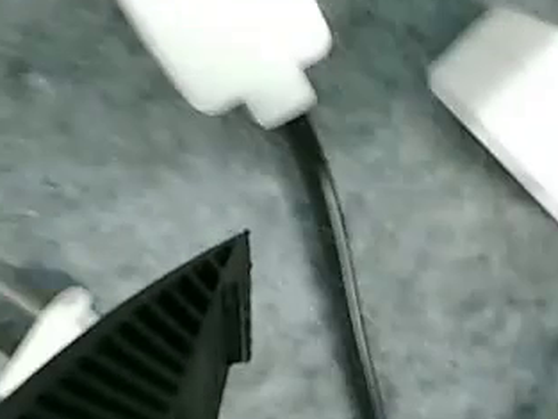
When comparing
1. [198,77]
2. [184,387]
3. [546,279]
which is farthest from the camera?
[546,279]

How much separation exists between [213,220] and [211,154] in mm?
14

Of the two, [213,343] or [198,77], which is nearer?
[213,343]

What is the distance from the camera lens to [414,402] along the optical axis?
172 millimetres

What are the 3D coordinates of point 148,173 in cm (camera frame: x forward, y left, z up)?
(16.0, 2.6, 0.7)

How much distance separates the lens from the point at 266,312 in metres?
0.167

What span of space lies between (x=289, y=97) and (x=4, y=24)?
5.7 centimetres

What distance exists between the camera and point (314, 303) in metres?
0.167

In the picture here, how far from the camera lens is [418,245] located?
0.532 feet

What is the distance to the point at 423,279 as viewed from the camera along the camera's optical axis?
164 millimetres

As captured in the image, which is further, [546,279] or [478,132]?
[546,279]

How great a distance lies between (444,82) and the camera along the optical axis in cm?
14.7

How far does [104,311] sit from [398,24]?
8.3cm

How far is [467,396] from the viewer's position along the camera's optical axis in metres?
0.171

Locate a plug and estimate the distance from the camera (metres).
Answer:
(36,334), 0.160 metres

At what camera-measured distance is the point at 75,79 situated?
6.12 inches

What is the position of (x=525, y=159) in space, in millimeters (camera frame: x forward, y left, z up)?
(138, -42, 9)
